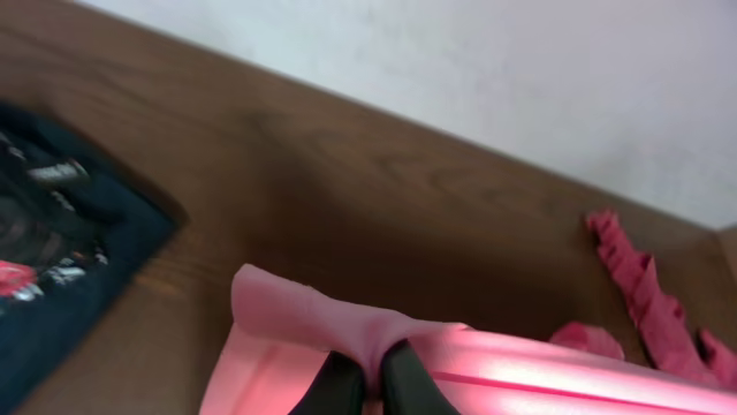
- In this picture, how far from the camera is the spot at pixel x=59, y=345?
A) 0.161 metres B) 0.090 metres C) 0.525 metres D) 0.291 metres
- D
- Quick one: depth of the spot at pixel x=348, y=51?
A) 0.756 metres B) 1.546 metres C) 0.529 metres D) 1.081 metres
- C
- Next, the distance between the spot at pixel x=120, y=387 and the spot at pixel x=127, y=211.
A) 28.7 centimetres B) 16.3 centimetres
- B
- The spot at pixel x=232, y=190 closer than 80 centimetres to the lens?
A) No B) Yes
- B
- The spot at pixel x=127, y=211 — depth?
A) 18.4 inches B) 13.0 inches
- B
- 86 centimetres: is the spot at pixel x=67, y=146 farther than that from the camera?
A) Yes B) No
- B
